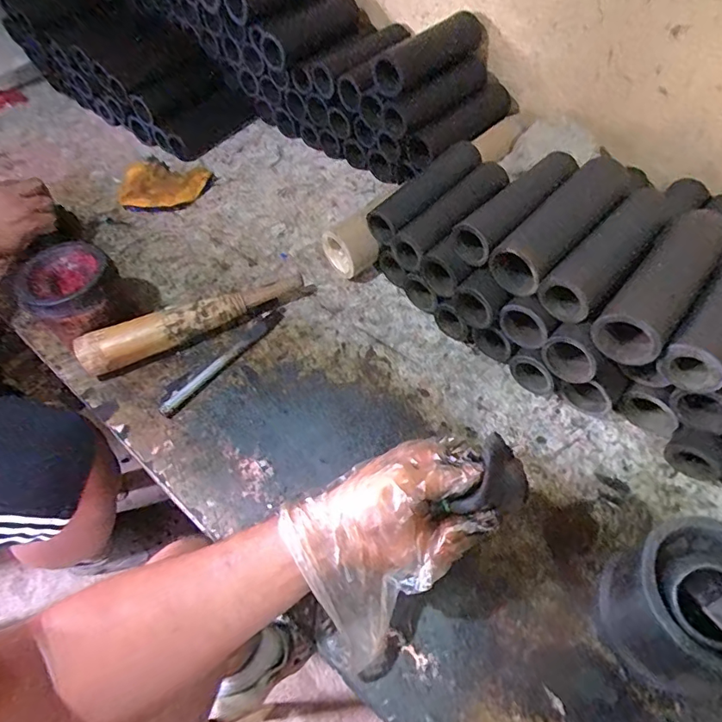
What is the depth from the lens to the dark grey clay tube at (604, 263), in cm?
48.5
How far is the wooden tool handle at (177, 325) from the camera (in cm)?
60.3
